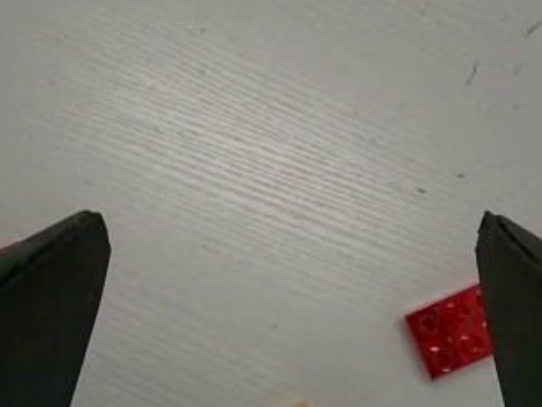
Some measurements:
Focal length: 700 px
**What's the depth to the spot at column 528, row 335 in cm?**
About 11.6 centimeters.

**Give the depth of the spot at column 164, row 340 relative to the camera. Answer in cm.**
About 34.0 centimeters.

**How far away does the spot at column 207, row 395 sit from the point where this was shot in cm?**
About 33.6 centimeters.

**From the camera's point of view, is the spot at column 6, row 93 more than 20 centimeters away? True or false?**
True.

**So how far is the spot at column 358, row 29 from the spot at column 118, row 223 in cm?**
About 15.8 centimeters.

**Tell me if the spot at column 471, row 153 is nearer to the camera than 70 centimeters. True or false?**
True.

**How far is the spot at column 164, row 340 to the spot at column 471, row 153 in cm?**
About 17.8 centimeters.

